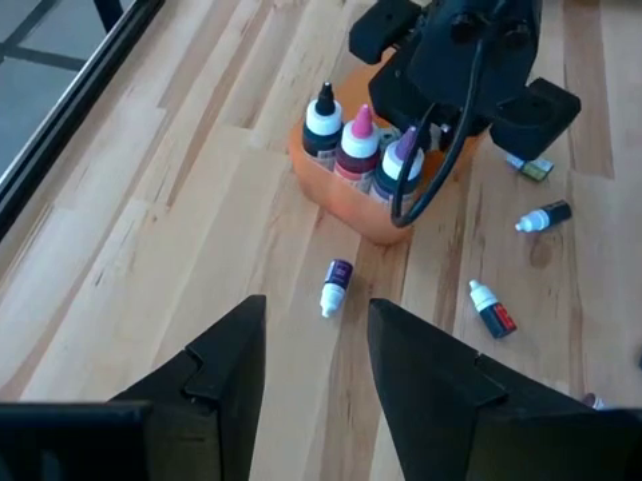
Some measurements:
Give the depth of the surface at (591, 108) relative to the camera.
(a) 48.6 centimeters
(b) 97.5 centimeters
a
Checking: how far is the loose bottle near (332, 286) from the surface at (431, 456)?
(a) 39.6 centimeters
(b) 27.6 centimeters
b
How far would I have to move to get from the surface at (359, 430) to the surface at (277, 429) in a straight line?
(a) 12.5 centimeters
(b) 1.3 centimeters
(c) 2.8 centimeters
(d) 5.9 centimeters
d
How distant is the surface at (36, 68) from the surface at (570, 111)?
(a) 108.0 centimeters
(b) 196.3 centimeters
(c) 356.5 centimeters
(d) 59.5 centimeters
b
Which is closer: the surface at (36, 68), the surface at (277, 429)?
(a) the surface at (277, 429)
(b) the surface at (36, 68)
a
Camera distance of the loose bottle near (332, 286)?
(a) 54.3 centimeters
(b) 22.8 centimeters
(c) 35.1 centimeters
c
